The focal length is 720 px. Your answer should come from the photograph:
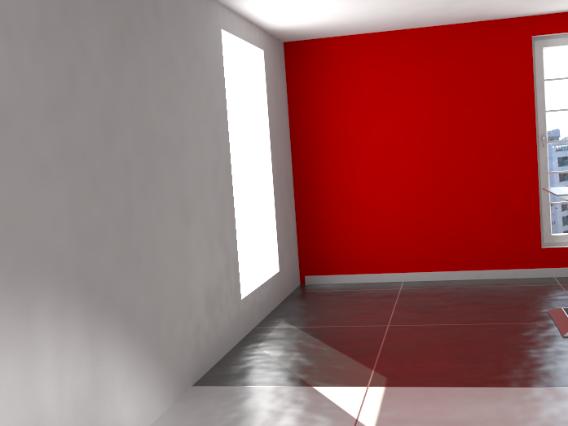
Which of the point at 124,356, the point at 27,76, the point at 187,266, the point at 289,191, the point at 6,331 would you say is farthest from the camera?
the point at 289,191

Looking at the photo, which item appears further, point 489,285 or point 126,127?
point 489,285

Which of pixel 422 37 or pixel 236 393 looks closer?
pixel 236 393

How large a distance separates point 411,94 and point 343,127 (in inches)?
30.4

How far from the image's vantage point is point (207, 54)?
516cm

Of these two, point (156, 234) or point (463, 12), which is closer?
point (156, 234)

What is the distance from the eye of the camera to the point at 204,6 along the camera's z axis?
5163 mm

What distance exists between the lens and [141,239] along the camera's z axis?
12.8 ft

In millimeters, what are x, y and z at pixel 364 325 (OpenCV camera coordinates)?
(646, 901, 5801)

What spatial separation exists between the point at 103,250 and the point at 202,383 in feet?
4.81

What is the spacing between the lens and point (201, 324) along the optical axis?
4.77 meters

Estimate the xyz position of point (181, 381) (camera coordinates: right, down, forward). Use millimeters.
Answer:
(-620, 1018, 4376)

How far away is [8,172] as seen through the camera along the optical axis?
109 inches

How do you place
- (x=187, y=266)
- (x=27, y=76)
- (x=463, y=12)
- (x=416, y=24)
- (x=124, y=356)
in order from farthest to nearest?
(x=416, y=24) > (x=463, y=12) > (x=187, y=266) > (x=124, y=356) > (x=27, y=76)

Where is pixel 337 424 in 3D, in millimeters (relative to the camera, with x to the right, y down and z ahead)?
(277, 1090, 3730)

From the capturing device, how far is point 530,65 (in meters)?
7.11

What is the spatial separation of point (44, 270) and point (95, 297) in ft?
1.49

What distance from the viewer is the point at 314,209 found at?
773cm

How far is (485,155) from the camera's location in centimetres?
729

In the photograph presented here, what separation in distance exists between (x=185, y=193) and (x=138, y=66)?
0.93 meters

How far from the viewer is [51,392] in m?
2.99

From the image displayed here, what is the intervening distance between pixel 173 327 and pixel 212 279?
2.55 feet

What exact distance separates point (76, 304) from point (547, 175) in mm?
5468
